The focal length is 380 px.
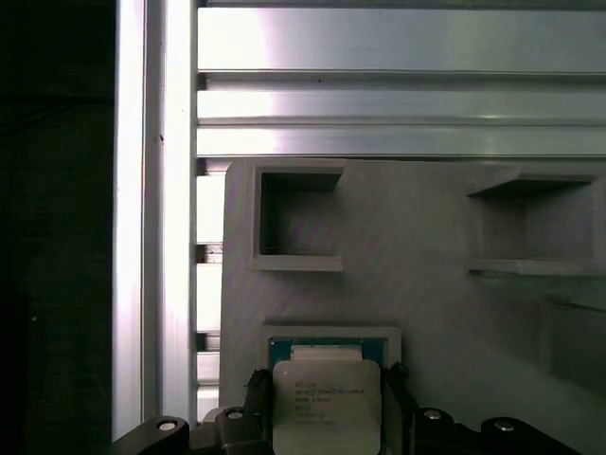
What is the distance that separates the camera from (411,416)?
116mm

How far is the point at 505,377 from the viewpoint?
16.5 cm

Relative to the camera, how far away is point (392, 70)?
176 mm

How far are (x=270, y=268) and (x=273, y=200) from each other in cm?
4.6

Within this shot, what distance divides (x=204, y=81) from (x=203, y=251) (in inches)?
3.18

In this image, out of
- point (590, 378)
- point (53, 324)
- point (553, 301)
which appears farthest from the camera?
point (53, 324)

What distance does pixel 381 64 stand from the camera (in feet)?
0.576

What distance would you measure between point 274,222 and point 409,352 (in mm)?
83

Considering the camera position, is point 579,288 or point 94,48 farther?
point 94,48

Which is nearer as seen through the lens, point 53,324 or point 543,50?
point 543,50

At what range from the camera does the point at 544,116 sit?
177mm

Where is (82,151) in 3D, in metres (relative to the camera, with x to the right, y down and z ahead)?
(-0.588, -0.219, 0.999)

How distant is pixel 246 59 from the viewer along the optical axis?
0.174 meters

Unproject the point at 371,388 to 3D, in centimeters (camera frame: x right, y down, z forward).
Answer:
(2.7, 6.0, 14.5)

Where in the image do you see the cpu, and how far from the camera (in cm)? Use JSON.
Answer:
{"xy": [327, 403], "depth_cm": 14.4}

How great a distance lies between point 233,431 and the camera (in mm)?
97

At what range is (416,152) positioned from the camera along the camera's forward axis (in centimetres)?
17.4

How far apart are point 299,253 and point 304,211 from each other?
0.061 feet
